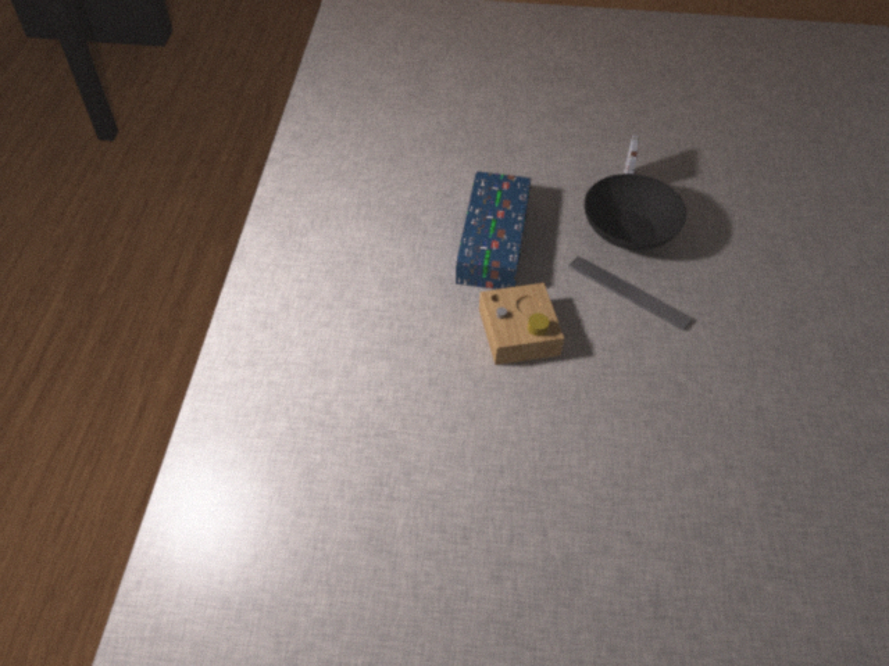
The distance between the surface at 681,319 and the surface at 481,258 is 10.9 in.
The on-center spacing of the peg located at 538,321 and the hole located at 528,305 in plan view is 1.6 in.
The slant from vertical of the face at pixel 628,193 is 42°.
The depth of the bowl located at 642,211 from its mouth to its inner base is 1.7 in.
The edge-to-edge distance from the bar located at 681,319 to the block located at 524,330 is 2.9 in.
